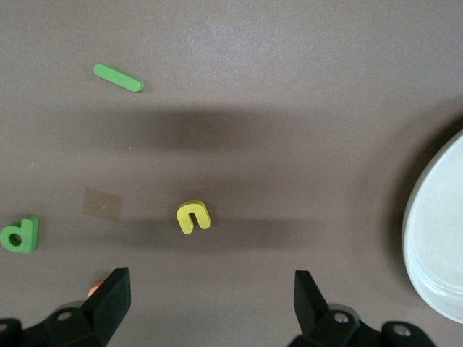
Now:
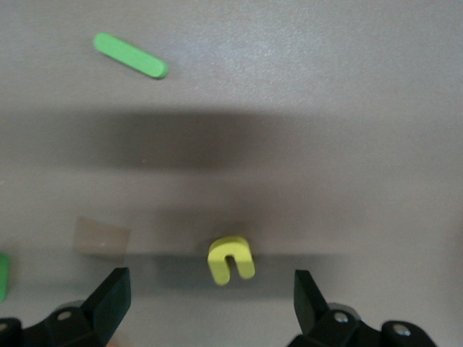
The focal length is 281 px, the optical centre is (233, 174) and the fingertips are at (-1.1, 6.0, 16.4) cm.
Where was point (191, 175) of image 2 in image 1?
[164, 157]
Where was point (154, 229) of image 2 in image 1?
[139, 195]
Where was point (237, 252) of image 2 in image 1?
[197, 211]
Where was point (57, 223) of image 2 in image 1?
[71, 193]
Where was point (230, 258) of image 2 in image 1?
[192, 215]
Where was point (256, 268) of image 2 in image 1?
[212, 222]
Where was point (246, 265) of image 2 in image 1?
[203, 220]
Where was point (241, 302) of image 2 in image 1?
[203, 247]
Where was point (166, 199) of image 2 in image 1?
[147, 174]
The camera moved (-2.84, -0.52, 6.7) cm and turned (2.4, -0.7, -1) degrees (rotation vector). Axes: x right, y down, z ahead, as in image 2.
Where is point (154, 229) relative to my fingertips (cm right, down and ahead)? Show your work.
Match in image 1: (139, 195)
Lens distortion: small
Corrected for the turn = (139, 195) rotated by (-2.4, 0.7, 1) degrees = (142, 205)
Shift in y = 205 − 229 = -24 px
Pixels from centre = 205 − 174 = 31 px
Depth = (focal length × move down − pixels from centre × move ahead) / shift = (281 × (-0.52) − 31 × 6.7) / (-24) = (-146.12 − 207.7) / (-24) = -353.82 / (-24) = 14.7 cm
Right of the camera = (x − centre x) × depth / focal length = (154 − 233) × 14.7 / 281 = -4.1 cm
Down from the camera = (y − centre y) × depth / focal length = (229 − 174) × 14.7 / 281 = 2.9 cm
From the fingertips = (right, down, depth) − fingertips = (-4.1, 2.9, 14.7) − (-1.1, 6.0, 16.4) = (-3.0, -3.1, -1.7) cm
Would the fingertips close on that exact spot? no
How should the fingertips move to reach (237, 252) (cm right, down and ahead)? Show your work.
Match in image 1: (197, 211)
Lens distortion: small
Corrected for the turn = (197, 211) rotated by (-2.4, 0.7, 1) degrees = (200, 222)
Shift in x = 200 − 237 = -37 px
Pixels from centre = 200 − 233 = -33 px
Depth = (focal length × move right − pixels from centre × move ahead) / shift = (281 × (-2.84) − (-33) × 6.7) / (-37) = (-798.04 − (-221.1)) / (-37) = -576.94 / (-37) = 15.6 cm
Right of the camera = (x − centre x) × depth / focal length = (237 − 233) × 15.6 / 281 = 0.2 cm
Down from the camera = (y − centre y) × depth / focal length = (252 − 174) × 15.6 / 281 = 4.3 cm
From the fingertips = (right, down, depth) − fingertips = (0.2, 4.3, 15.6) − (-1.1, 6.0, 16.4) = (1.3, -1.7, -0.8) cm
Would the fingertips close on that exact spot? maybe
